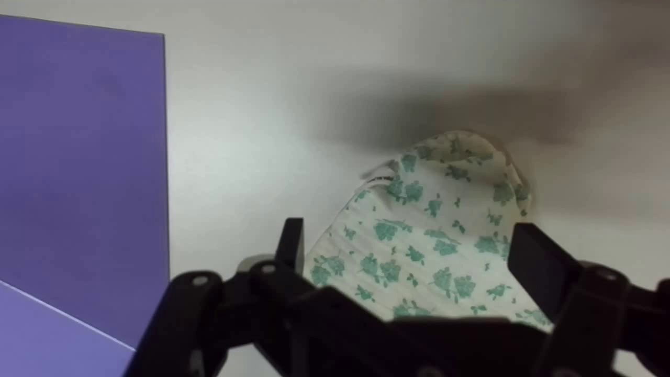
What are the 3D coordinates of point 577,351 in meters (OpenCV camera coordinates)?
(0.047, 0.032, 0.075)

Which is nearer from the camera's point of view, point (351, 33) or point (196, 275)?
point (196, 275)

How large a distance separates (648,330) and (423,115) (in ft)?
0.558

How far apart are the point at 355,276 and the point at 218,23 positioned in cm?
18.5

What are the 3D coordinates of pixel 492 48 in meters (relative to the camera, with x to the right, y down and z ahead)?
(0.098, -0.089, 0.243)

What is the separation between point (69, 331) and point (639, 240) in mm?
429

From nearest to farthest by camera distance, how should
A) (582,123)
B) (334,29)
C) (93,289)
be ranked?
(334,29) → (582,123) → (93,289)

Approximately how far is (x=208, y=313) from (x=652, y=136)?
0.305m

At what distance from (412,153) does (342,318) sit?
177 mm

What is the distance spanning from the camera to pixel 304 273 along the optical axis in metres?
0.266

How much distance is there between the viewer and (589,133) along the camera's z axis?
0.260 m

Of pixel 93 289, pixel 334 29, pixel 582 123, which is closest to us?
pixel 334 29

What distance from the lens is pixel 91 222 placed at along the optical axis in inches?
10.43

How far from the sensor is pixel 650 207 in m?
0.277

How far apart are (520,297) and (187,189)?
234 mm

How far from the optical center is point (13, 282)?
275mm

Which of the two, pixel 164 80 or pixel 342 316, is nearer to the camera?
pixel 342 316

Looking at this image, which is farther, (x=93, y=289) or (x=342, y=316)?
(x=93, y=289)

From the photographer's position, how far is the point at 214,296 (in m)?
0.103

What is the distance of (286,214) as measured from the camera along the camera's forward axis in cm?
26.8

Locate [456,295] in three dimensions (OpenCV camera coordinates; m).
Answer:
(0.080, 0.070, 0.256)

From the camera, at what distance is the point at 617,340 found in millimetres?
83

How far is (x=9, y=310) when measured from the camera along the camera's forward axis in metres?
0.280
